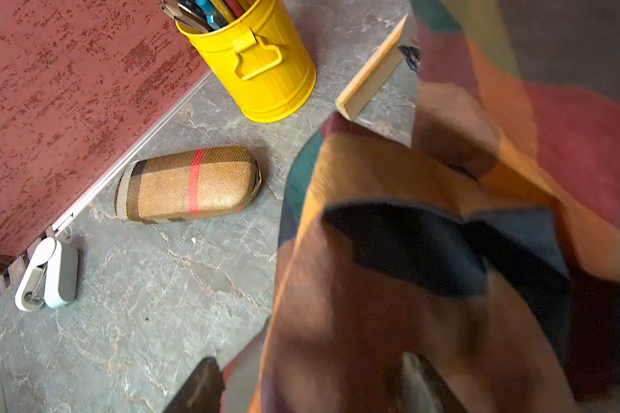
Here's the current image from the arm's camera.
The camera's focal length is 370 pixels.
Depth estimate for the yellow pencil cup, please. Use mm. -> 319 millimetres.
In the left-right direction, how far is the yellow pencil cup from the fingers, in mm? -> Left by 46 millimetres.
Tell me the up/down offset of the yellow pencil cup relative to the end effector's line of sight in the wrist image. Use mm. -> Up by 25 millimetres.
